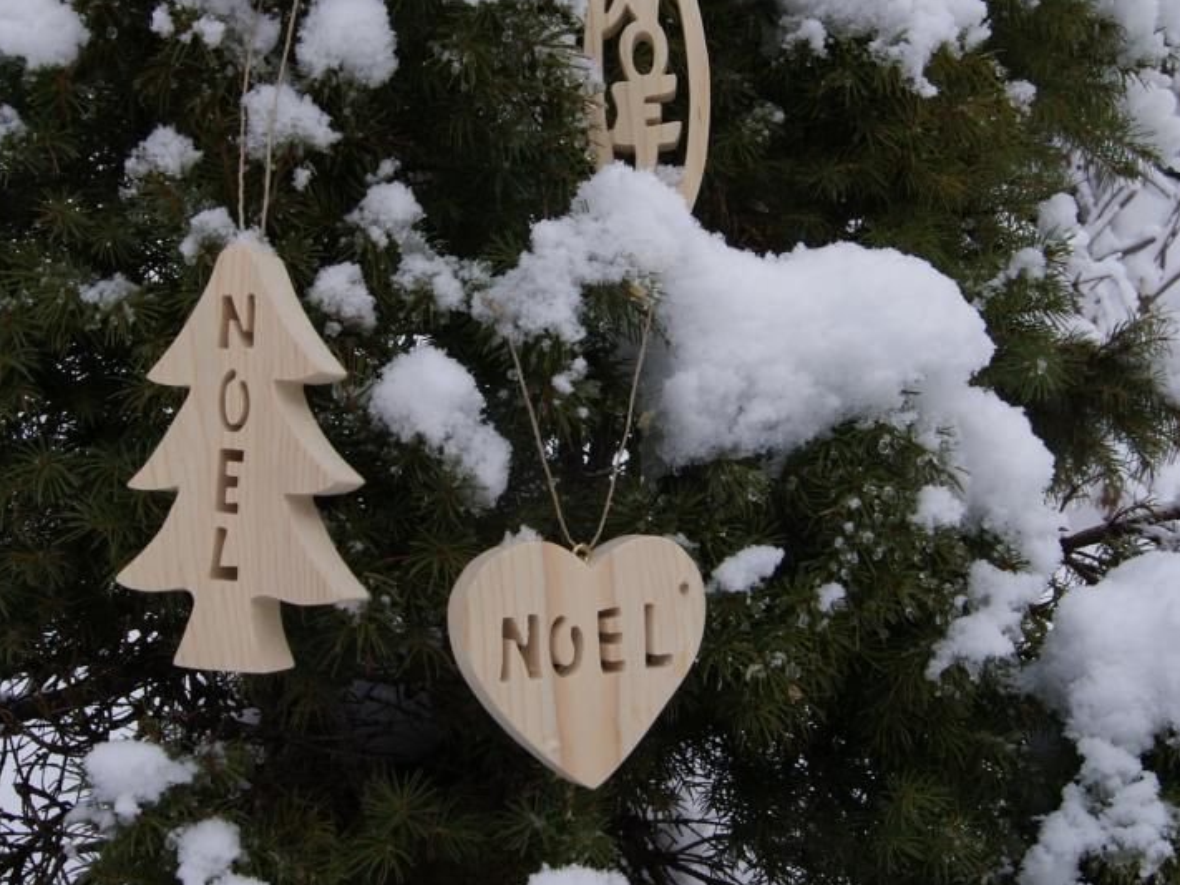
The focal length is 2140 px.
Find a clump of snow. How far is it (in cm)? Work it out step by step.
Pixel: (804, 364)
Opposite edges: (550, 220), (1058, 518)
Span in pixels = √((1058 − 550)² + (518 − 220)²) = 589 px
Actual span ≈ 17.8 cm
Distance from the camera = focal length × actual span ÷ span in pixels = 2140 × 17.8 ÷ 589 = 64.7 cm
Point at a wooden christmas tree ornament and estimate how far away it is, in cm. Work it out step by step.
Pixel: (246, 469)
Opposite edges: (239, 668), (249, 239)
Span in pixels = √((249 − 239)² + (668 − 239)²) = 429 px
Actual span ≈ 11.6 cm
Distance from the camera = focal length × actual span ÷ span in pixels = 2140 × 11.6 ÷ 429 = 57.9 cm
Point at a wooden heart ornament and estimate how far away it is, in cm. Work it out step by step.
Pixel: (576, 643)
Opposite edges: (463, 673), (702, 613)
Span in pixels = √((702 − 463)² + (673 − 613)²) = 246 px
Actual span ≈ 6.9 cm
Distance from the camera = focal length × actual span ÷ span in pixels = 2140 × 6.9 ÷ 246 = 60.0 cm
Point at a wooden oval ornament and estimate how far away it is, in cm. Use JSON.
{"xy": [646, 57], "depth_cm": 66.9}
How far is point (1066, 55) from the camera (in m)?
0.779
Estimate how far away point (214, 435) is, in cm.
58.6
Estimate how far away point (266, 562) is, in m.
0.577
